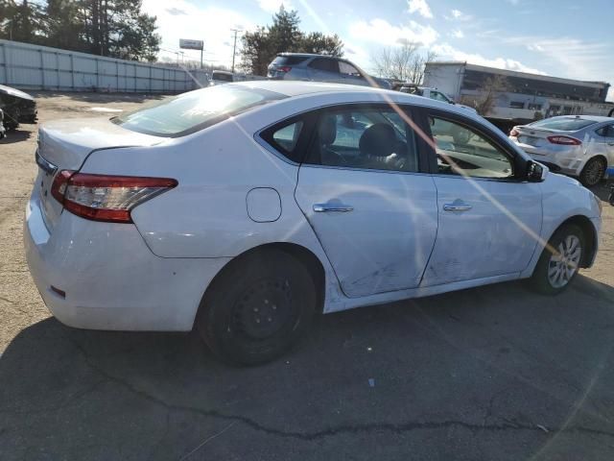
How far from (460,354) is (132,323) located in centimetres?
212

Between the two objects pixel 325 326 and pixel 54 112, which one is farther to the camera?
pixel 54 112

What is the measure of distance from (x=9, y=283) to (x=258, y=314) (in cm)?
211

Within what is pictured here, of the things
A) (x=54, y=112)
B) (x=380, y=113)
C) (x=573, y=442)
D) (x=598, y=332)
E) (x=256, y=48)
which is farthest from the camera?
(x=256, y=48)

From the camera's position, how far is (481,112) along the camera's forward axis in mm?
42281

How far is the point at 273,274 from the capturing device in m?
2.74

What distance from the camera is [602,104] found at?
235ft

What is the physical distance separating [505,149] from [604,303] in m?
1.83

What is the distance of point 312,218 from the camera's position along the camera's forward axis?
274cm

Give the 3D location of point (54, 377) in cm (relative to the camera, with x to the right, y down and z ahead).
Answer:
(-139, 81, 265)

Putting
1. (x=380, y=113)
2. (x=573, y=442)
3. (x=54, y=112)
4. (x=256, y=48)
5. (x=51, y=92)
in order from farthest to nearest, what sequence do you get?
(x=256, y=48) → (x=51, y=92) → (x=54, y=112) → (x=380, y=113) → (x=573, y=442)

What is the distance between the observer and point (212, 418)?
2.46m

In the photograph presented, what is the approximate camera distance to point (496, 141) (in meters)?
3.73

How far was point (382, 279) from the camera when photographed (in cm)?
319

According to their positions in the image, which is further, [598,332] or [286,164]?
[598,332]

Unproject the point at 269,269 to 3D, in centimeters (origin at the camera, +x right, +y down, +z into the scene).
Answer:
(-21, 22, 272)

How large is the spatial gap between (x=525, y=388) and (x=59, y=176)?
2.91 metres

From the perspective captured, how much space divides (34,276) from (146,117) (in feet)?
4.07

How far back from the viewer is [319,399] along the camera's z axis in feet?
8.80

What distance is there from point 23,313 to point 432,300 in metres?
3.10

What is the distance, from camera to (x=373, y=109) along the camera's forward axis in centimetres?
316

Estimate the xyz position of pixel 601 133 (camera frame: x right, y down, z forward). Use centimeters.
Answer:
(626, -207, 1026)

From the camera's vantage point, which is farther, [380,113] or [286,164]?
[380,113]
